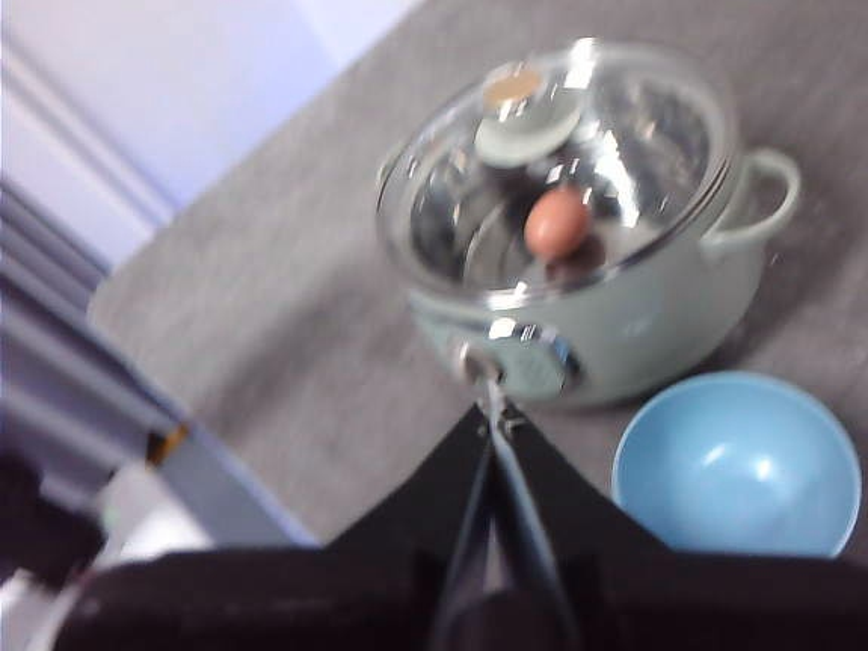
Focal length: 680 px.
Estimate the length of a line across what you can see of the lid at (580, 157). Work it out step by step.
Physical span ~ 22.6 cm
Edge pixels: (395, 262), (709, 84)
Span in the image = sqrt((709 - 395)**2 + (262 - 84)**2) = 361 px
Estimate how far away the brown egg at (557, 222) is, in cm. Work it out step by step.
Physical span ~ 4.8 cm
Edge pixels: (525, 239), (586, 208)
Span in the image = sqrt((586 - 525)**2 + (239 - 208)**2) = 68 px
Depth = focal length * physical span / span in the image = 680 * 4.8 / 68 = 48.0 cm
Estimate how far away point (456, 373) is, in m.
0.43
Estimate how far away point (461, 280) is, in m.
0.48
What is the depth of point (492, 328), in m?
0.39
